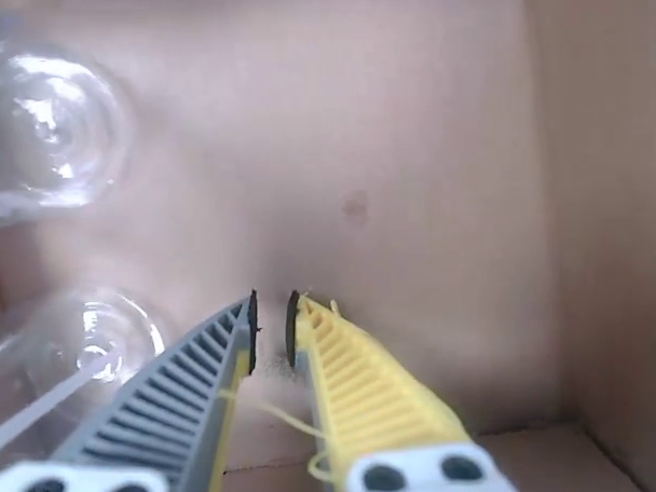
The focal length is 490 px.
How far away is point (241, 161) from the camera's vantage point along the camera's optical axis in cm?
12.8

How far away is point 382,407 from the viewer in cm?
9.1

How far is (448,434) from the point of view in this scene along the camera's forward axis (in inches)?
3.32

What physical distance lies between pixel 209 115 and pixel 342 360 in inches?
2.80

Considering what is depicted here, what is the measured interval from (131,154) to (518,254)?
106 millimetres

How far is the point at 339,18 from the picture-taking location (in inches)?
4.90

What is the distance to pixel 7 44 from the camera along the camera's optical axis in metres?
0.125

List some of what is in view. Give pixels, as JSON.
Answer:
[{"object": "clear bottle bases", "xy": [58, 122]}]

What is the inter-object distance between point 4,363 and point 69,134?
0.222 feet

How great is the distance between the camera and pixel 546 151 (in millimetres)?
130

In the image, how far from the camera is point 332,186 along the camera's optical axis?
12.9 cm

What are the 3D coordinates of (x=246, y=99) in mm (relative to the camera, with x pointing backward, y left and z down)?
(-127, 21, -38)

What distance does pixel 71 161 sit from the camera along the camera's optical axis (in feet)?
0.420

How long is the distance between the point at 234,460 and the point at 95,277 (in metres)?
0.065

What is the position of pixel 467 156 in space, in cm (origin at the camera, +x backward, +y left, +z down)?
(-13.1, -3.7, -2.3)
